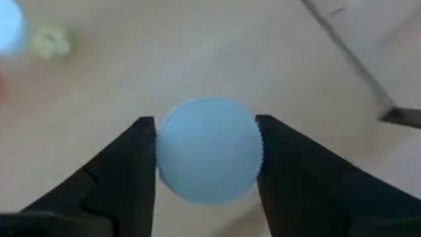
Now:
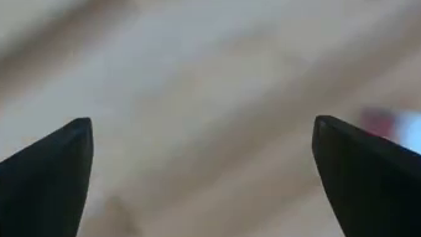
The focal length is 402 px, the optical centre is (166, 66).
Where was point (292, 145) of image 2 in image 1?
out of view
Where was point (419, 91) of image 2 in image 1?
out of view
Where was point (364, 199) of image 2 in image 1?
on the gripper
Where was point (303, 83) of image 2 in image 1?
out of view
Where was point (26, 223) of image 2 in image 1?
on the gripper
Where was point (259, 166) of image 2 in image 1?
out of view
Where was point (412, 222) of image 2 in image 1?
on the gripper
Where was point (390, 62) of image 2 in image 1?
out of view
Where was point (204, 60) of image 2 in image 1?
out of view
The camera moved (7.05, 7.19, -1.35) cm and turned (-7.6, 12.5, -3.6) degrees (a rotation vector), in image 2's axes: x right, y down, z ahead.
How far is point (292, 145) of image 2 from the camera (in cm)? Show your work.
In image 1: out of view, so can't triangulate
Depth ≈ 28.9 cm
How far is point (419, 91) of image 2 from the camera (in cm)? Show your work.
In image 1: out of view, so can't triangulate
Depth ≈ 29.0 cm
